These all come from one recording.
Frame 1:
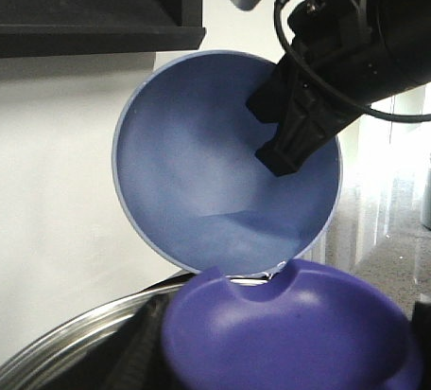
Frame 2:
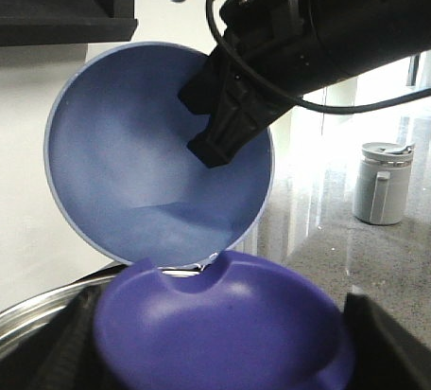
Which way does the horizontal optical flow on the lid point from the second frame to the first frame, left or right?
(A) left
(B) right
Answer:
(B) right
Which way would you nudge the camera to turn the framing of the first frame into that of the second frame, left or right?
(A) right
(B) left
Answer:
(A) right
